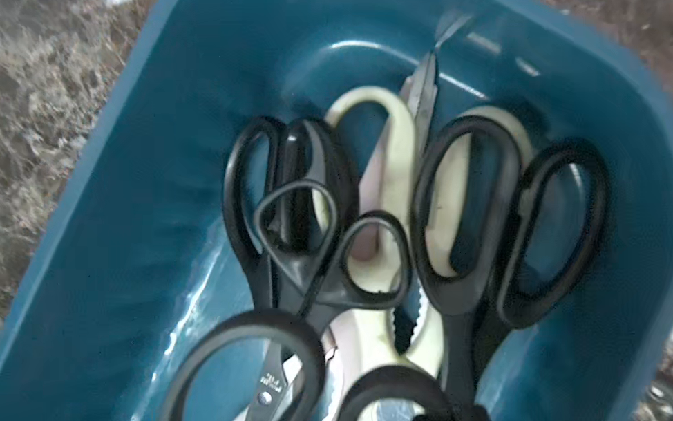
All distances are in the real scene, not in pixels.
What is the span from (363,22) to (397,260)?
88 millimetres

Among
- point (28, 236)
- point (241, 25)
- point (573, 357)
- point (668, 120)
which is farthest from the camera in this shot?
point (28, 236)

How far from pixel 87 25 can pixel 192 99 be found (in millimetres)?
100

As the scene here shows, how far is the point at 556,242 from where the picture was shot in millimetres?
167

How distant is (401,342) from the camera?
0.18 metres

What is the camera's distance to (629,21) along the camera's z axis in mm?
159

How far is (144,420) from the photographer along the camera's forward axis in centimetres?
22.6

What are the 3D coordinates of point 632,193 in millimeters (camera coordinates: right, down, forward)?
(92, -5, 128)

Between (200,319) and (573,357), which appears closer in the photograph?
(573,357)

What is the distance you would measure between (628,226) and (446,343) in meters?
0.07

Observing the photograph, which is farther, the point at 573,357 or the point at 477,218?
the point at 477,218

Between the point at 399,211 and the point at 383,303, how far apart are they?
0.103 ft

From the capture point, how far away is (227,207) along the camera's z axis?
7.72 inches

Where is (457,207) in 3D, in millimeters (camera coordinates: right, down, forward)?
(45, -1, 164)

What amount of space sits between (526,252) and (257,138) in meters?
0.11

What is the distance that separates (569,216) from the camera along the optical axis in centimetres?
16.4

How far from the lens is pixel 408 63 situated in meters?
0.18

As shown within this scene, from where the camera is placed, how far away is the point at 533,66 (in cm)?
13.5

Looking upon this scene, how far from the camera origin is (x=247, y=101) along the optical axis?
7.49 inches

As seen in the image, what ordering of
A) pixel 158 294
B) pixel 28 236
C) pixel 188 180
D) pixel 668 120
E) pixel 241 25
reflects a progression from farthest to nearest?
1. pixel 28 236
2. pixel 158 294
3. pixel 188 180
4. pixel 241 25
5. pixel 668 120

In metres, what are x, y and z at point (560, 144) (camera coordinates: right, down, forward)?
(0.081, -0.022, 0.154)

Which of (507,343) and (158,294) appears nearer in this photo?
(507,343)

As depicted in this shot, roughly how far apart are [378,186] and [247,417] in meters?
0.10
